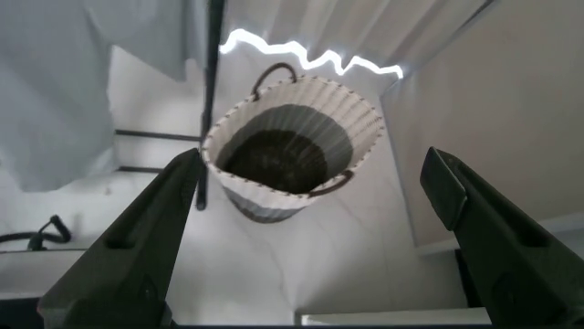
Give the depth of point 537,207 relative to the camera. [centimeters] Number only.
88.6
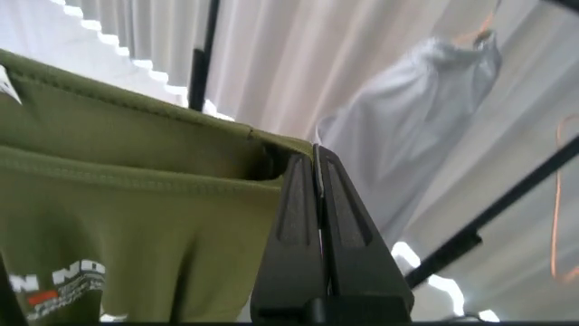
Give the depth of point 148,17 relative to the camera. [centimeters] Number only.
165.2
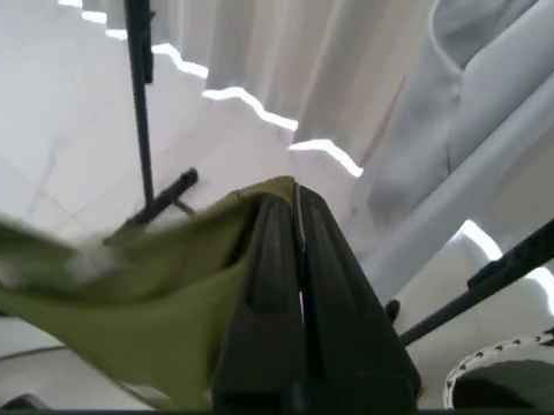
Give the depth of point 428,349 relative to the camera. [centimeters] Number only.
102.3
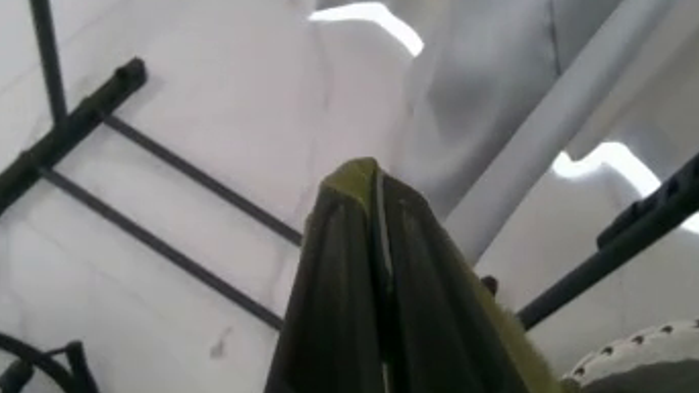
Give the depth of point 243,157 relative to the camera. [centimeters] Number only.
113.3
